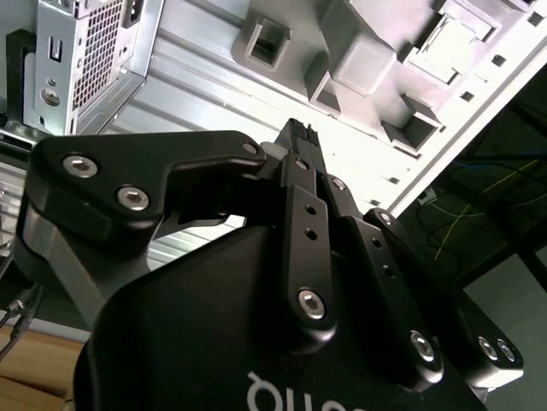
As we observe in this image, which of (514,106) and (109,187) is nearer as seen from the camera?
(109,187)

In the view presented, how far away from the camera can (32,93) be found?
0.175m

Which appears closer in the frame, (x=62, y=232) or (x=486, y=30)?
(x=62, y=232)

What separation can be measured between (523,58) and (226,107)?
29.6cm

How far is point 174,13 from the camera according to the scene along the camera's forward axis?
0.301 metres

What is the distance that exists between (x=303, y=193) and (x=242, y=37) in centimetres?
25.6

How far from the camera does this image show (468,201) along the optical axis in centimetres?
145.1

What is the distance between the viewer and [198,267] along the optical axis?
0.241 feet

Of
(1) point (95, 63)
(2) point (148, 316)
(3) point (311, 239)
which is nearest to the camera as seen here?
(2) point (148, 316)

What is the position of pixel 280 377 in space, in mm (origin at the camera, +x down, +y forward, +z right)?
(32, 62, 2)

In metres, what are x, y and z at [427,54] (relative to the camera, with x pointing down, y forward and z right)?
(-0.135, 0.304, 0.141)

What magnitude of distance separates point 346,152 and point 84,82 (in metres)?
0.281

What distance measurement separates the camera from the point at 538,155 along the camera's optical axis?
3.377 ft

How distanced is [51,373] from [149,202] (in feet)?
4.179

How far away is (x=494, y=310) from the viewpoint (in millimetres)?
1639

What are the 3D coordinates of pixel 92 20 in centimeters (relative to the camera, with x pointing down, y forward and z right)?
(-9.3, 16.8, -9.0)

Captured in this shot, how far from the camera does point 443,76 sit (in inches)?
12.61

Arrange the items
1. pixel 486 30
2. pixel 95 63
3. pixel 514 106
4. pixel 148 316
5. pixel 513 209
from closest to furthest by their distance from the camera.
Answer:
pixel 148 316, pixel 95 63, pixel 486 30, pixel 514 106, pixel 513 209

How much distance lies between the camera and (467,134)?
376 millimetres

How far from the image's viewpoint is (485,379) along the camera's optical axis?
8.9 cm

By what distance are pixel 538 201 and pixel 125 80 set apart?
1.762 metres

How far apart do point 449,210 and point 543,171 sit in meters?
0.382

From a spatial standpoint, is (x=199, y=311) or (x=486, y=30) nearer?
(x=199, y=311)
